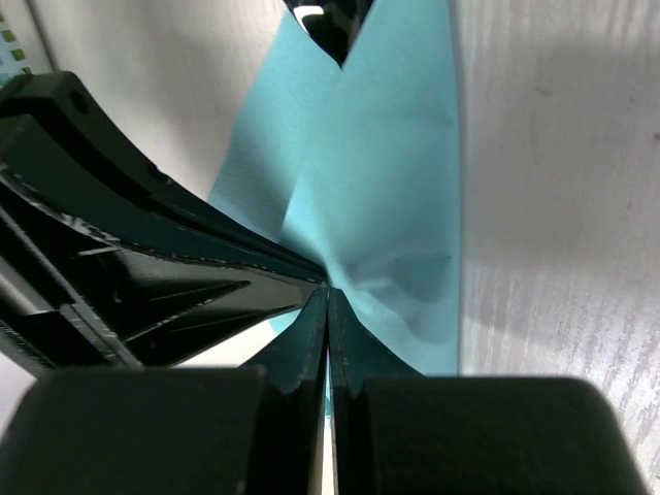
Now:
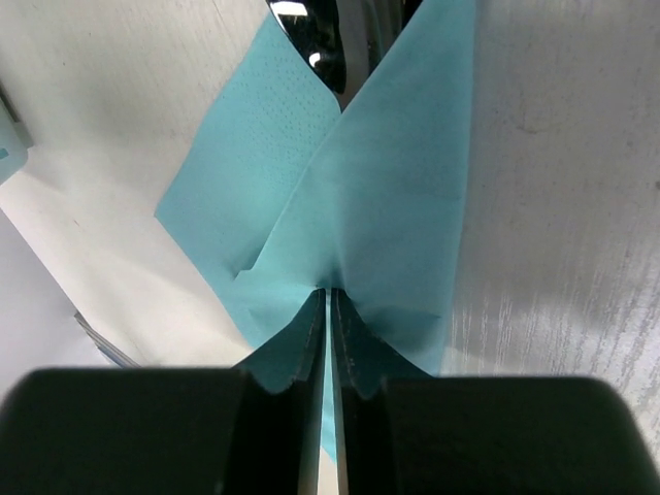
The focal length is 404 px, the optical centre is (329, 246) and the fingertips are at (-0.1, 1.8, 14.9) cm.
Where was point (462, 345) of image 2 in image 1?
[474, 313]
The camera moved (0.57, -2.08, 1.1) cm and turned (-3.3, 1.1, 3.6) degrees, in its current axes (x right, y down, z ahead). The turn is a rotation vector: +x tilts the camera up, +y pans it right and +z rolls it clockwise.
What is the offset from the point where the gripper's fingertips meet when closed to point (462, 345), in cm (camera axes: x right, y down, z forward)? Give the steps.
In image 1: (474, 313)
Lens distortion: small
Corrected for the turn = (474, 313) rotated by (3.3, -1.1, -3.6) degrees = (467, 280)
Shift in y = 280 - 345 = -65 px
Pixels from centre = 280 - 246 = 34 px
Depth = (focal length * move down - pixels from centre * move ahead) / shift = (404 * (-2.08) - 34 * 1.1) / (-65) = (-840.32 - 37.4) / (-65) = -877.72 / (-65) = 13.5 cm
Right of the camera = (x - centre x) * depth / focal length = (462 - 329) * 13.5 / 404 = 4.4 cm
Down from the camera = (y - centre y) * depth / focal length = (345 - 246) * 13.5 / 404 = 3.3 cm
Offset = (right, down, depth) - fingertips = (4.4, 3.3, 13.5) - (-0.1, 1.8, 14.9) = (4.5, 1.5, -1.4) cm
If I closed now, would that point be between the fingertips? maybe
